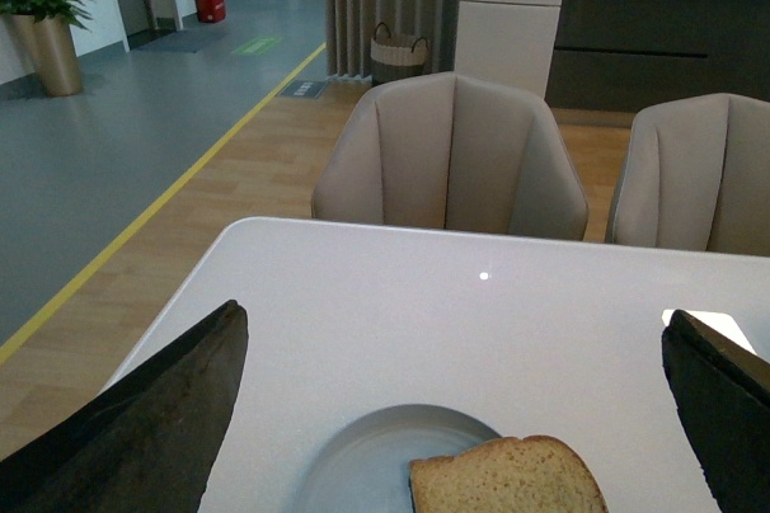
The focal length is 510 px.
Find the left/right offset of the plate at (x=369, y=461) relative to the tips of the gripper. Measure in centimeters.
left 4.1 centimeters

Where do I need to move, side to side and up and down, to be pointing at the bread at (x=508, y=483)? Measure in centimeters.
right 7.3 centimeters and down 31.2 centimeters

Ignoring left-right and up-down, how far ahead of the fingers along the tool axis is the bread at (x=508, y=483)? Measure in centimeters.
~16.0 centimeters

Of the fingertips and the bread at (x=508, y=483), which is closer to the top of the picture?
the fingertips

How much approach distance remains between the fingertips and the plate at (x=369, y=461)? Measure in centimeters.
~20.1 centimeters

